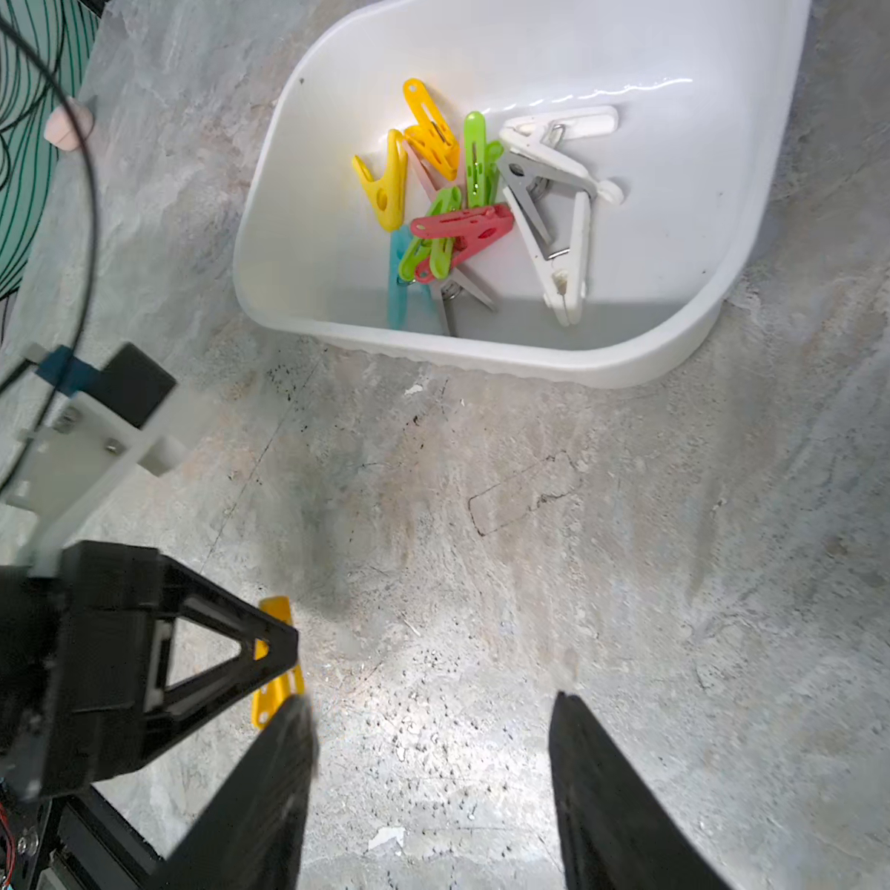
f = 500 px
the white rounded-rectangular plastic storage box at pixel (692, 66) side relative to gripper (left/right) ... Right.
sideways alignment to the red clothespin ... 2.8 cm right.
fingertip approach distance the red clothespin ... 21.1 cm.
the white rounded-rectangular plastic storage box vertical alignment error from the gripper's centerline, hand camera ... 12.7 cm up.
